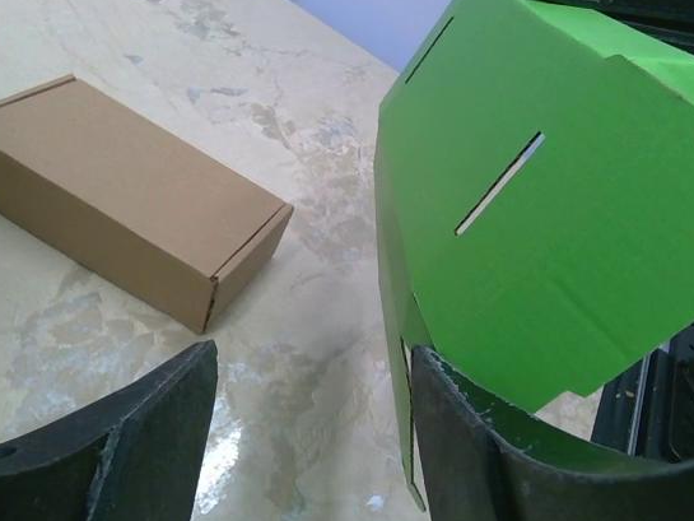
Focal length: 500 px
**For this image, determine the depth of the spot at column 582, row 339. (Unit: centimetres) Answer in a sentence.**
From the viewpoint of this photo, the spot at column 582, row 339 is 11.7 centimetres away.

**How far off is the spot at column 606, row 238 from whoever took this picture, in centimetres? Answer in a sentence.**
From where the picture was taken, the spot at column 606, row 238 is about 11.0 centimetres away.

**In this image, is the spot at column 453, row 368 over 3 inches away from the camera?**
Yes.

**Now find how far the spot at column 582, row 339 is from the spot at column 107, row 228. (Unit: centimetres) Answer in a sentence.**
The Euclidean distance from the spot at column 107, row 228 to the spot at column 582, row 339 measures 25.0 centimetres.

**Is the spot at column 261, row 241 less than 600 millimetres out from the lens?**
Yes.

